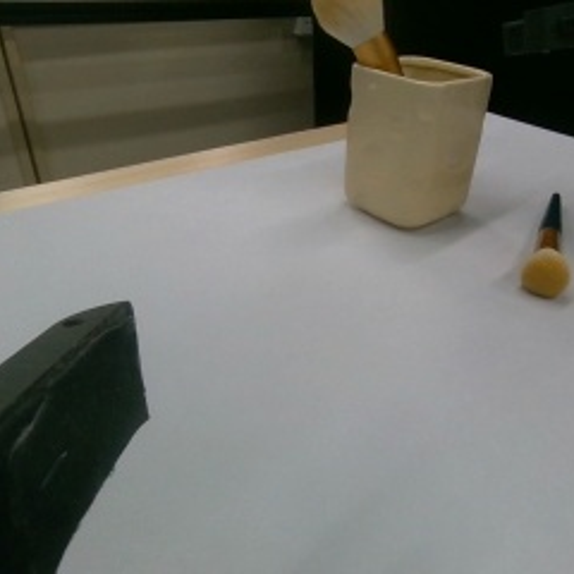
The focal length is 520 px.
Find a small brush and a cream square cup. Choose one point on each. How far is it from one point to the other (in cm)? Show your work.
Small brush: at (352, 29), depth: about 34.1 cm
Cream square cup: at (417, 115), depth: about 34.3 cm
Difference in the image plane: about 7.1 cm
Depth difference = 34.3 - 34.1 = 0.2 cm
Distance = sqrt(difference in the image plane^2 + depth difference^2) = sqrt(7.1^2 + 0.2^2) = 7.1 cm
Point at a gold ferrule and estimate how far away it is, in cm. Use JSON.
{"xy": [374, 53], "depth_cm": 35.4}
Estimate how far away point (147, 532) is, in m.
0.18
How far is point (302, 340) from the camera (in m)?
0.28
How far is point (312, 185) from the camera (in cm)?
45.9
